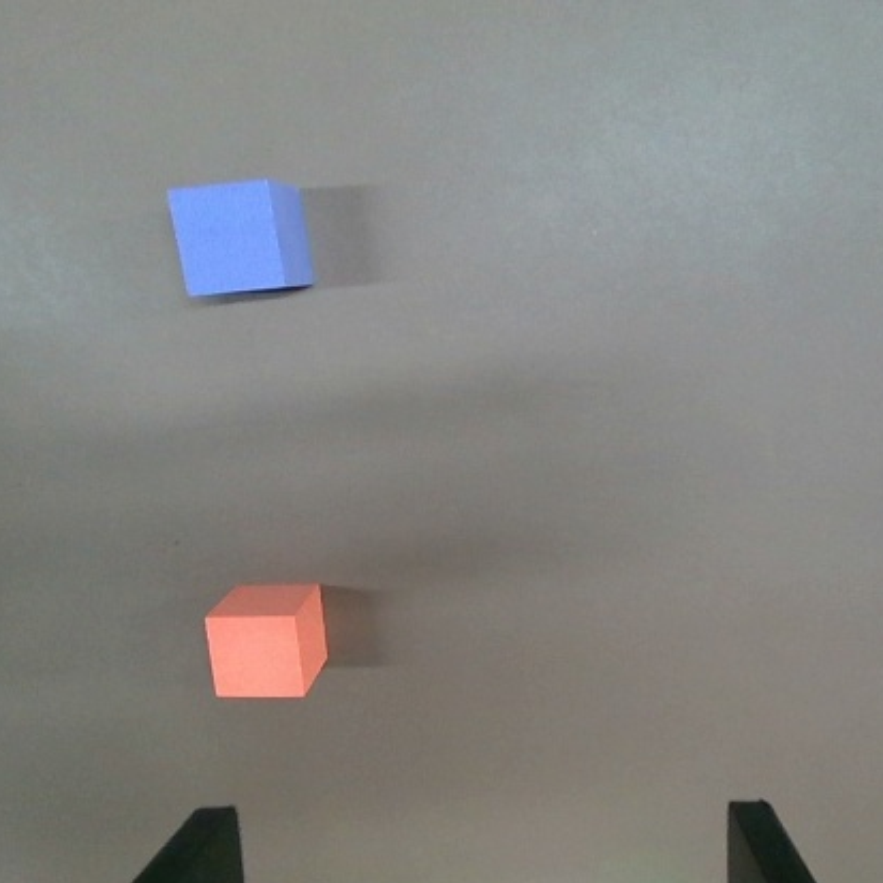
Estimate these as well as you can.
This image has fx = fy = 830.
Width-wise, the blue block comes in at 78 millimetres.
